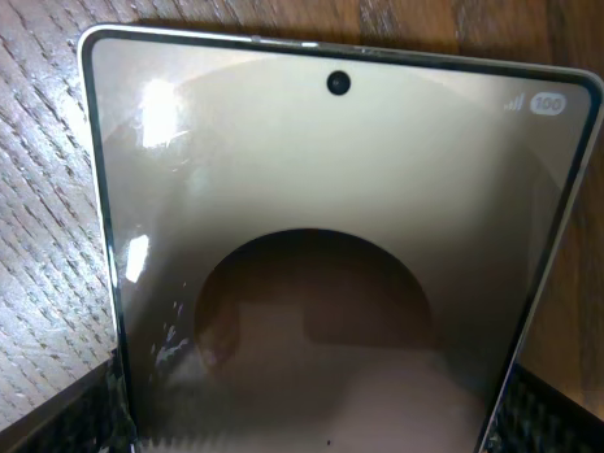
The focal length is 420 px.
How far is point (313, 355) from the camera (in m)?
0.09
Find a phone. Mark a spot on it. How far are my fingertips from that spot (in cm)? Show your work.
Where the fingertips would meet: at (317, 383), depth ≈ 9.5 cm
Phone: at (339, 181), depth ≈ 7.3 cm
Forward = object depth - fingertip depth = 7.3 - 9.5 = -2.2 cm
Right of the fingertips ≈ 0.4 cm
Down from the fingertips ≈ -4.3 cm
Distance = sqrt(forward^2 + right^2 + down^2) = sqrt((-2.2)^2 + 0.4^2 + (-4.3)^2) = 4.8 cm
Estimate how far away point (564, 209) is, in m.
0.08
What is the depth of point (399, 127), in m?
0.07
